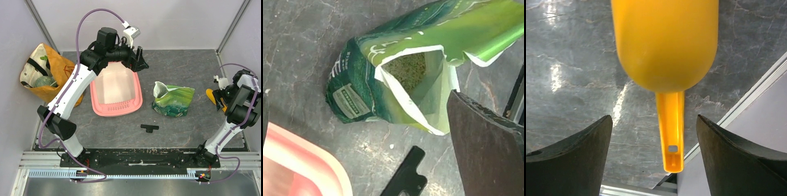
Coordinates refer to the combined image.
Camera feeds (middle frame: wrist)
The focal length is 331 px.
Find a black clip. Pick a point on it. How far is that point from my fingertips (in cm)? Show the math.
Where the fingertips would meet: at (358, 98), depth: about 14.9 cm
Black clip: at (403, 177), depth: about 49.1 cm
Forward = object depth - fingertip depth = 49.1 - 14.9 = 34.2 cm
Right of the fingertips: about 6.4 cm
Down from the fingertips: about 16.1 cm
Total distance = sqrt(forward^2 + right^2 + down^2) = sqrt(34.2^2 + 6.4^2 + 16.1^2) = 38.3 cm
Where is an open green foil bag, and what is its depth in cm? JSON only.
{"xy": [461, 26], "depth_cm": 33.7}
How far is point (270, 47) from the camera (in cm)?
49.5
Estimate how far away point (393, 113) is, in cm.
36.0
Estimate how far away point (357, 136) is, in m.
0.494
